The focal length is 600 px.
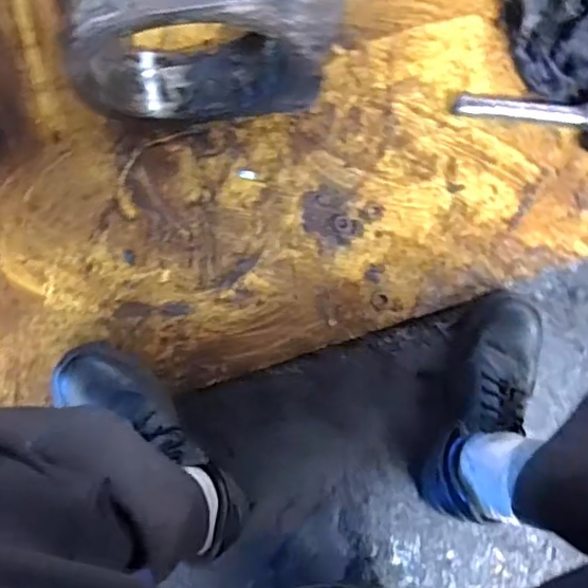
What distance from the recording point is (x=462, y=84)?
0.76 m

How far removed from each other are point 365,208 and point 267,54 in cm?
21.2

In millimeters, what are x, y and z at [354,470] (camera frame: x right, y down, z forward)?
(74, 213, 729)

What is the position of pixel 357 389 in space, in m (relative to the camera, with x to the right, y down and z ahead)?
(0.078, 0.117, 0.734)

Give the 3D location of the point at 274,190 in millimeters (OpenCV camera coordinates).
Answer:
(-24, -126, 740)

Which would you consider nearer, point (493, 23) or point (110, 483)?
point (110, 483)

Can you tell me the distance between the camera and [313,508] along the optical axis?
0.72 m

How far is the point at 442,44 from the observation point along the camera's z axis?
764 mm

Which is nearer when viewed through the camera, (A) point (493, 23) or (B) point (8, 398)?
(B) point (8, 398)

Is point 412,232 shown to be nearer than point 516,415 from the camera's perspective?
No

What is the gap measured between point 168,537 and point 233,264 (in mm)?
330

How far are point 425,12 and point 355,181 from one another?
9.80 inches

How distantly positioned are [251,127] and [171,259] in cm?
19.0

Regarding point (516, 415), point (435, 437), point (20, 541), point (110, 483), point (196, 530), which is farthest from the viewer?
point (435, 437)

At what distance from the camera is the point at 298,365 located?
0.73 m

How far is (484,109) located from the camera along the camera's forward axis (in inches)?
29.32

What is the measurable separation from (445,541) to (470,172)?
46.0cm

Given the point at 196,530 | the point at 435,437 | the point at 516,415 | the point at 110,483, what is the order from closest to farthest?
the point at 110,483 < the point at 196,530 < the point at 516,415 < the point at 435,437

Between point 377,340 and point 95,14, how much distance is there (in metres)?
0.46

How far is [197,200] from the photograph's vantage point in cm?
73.0

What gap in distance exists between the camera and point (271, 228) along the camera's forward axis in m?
0.73

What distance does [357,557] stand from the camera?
2.357 feet

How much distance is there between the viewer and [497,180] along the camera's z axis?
2.511ft
